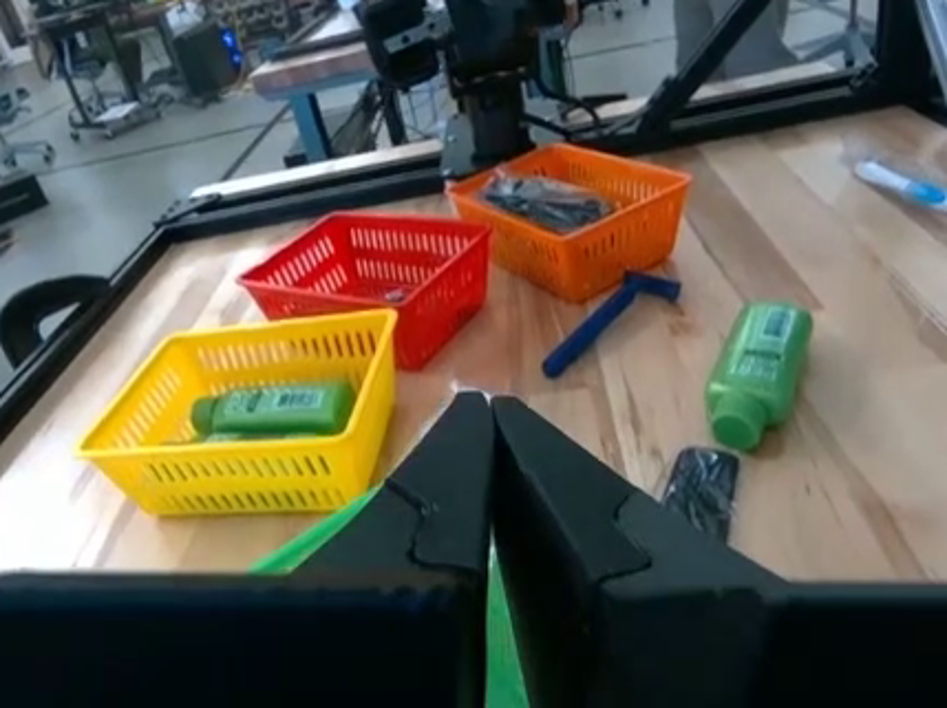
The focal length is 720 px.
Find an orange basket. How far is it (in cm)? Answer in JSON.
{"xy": [577, 263], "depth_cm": 46.0}
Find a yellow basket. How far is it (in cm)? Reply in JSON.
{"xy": [292, 475], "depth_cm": 34.7}
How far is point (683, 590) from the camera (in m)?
0.06
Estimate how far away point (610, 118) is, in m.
0.73
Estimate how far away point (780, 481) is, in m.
0.32
